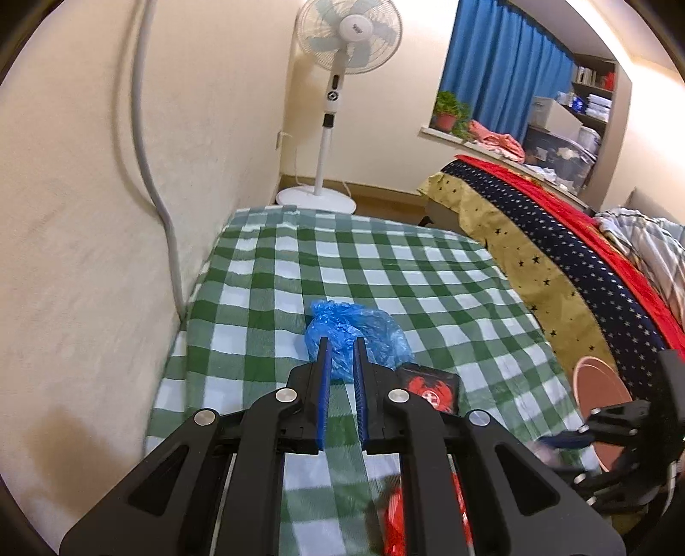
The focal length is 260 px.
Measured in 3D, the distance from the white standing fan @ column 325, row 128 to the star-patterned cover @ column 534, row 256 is 974 millimetres.
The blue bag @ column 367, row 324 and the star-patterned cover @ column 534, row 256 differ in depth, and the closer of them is the blue bag.
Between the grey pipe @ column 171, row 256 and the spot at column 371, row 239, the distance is 295 millimetres.
